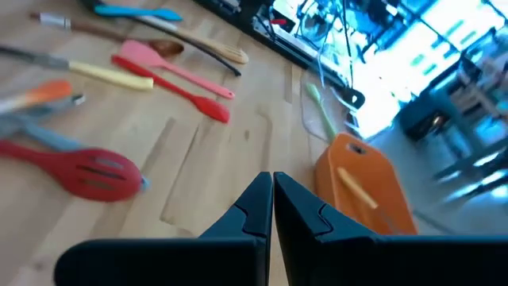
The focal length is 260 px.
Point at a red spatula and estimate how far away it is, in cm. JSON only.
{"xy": [209, 106], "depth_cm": 44.2}
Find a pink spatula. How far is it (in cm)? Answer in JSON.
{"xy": [136, 52], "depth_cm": 43.0}
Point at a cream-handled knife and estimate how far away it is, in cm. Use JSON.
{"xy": [138, 83], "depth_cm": 38.6}
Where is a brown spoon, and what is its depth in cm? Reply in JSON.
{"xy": [168, 48], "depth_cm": 47.5}
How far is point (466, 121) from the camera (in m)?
3.132
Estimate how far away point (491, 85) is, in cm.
303.1
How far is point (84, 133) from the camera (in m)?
0.310
